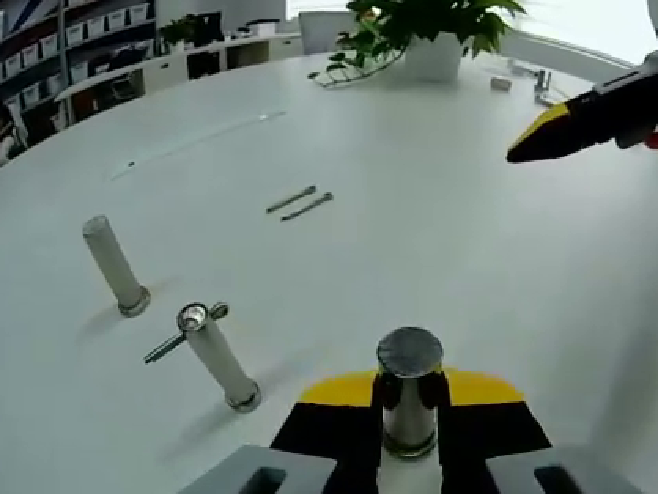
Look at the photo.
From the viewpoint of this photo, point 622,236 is twenty-two centimetres away.
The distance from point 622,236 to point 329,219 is twenty-seven centimetres.
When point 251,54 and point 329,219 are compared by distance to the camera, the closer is point 329,219.
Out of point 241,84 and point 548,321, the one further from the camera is point 241,84.
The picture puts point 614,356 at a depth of fourteen centimetres.
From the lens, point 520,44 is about one hundred sixty-five centimetres away.
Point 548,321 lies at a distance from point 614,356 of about five centimetres.
